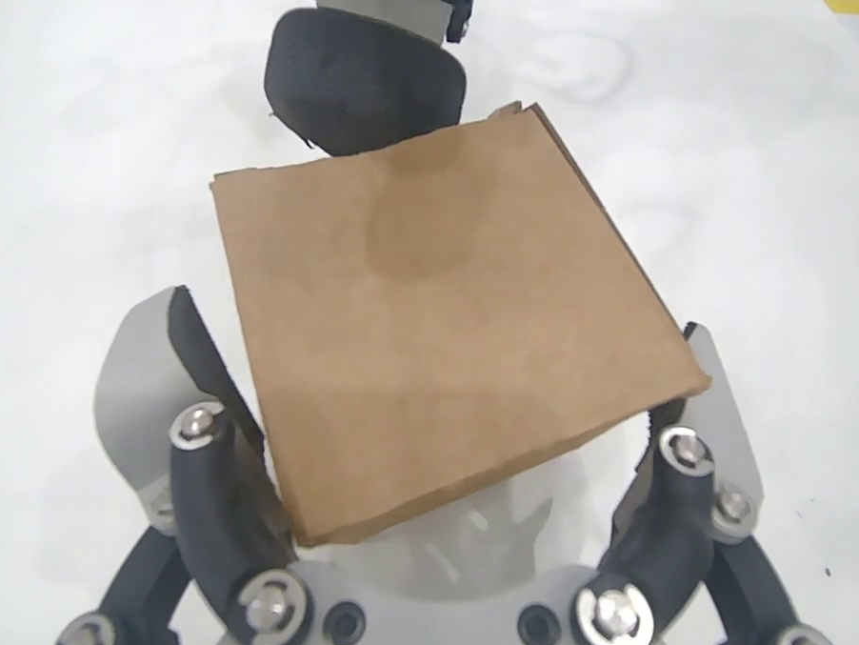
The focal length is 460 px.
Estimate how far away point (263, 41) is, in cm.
24.9
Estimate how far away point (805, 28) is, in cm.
29.1
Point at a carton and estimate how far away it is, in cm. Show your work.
Pixel: (442, 330)
Edge pixels: (251, 373), (611, 221)
Span in pixels = sqrt((611 - 251)^2 + (373 - 221)^2) = 391 px
Real span ≈ 7.6 cm
Depth = focal length * real span / span in pixels = 460 * 7.6 / 391 = 8.9 cm
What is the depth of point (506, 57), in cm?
25.2
